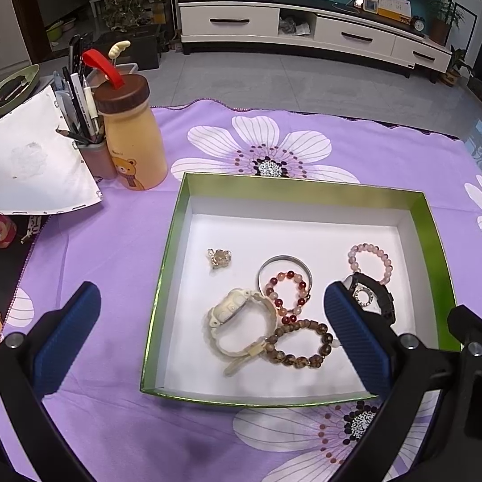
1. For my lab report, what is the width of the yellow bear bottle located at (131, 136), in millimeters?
63 mm.
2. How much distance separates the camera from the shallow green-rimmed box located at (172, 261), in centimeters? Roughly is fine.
24 cm.
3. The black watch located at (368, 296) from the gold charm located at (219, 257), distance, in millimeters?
174 mm.
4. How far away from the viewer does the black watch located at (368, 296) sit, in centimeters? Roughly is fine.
25 cm.
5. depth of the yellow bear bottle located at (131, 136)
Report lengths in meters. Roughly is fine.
0.29 m.
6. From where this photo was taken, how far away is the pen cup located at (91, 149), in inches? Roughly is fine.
13 in.
